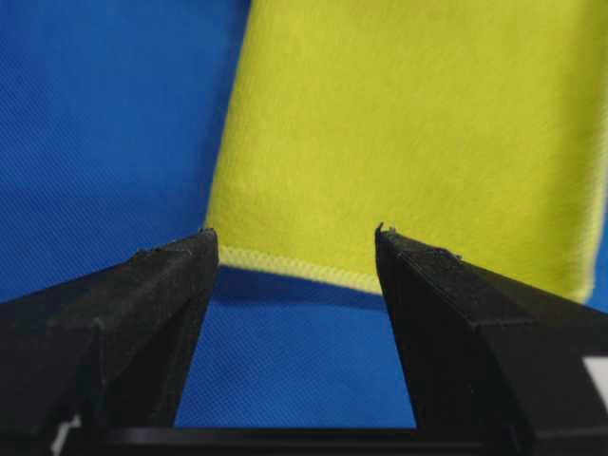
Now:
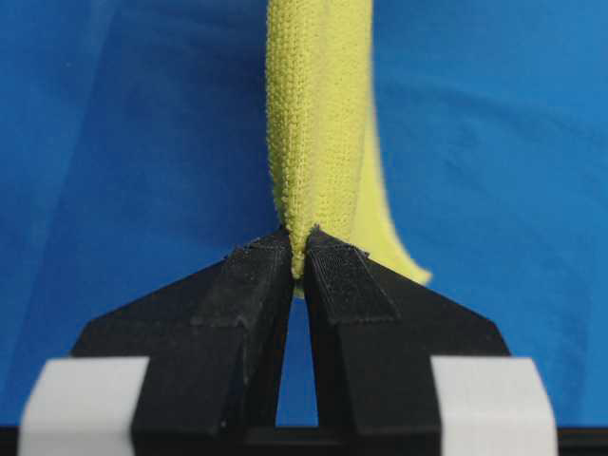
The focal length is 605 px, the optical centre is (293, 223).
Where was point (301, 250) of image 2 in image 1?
moved
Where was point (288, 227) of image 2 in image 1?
moved
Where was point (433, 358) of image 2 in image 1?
on the gripper
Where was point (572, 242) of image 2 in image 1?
out of view
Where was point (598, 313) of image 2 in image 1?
out of view
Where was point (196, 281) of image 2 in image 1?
on the gripper
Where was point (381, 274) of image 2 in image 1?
on the gripper
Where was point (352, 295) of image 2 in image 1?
on the gripper
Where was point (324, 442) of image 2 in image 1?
on the gripper
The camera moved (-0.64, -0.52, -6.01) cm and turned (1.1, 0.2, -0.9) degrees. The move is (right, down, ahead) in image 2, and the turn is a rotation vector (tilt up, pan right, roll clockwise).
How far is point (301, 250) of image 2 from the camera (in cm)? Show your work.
Same point in image 1: it moved, so can't triangulate
Depth ≈ 15.2 cm
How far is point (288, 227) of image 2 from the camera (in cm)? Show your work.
Same point in image 1: it moved, so can't triangulate
Depth ≈ 14.7 cm
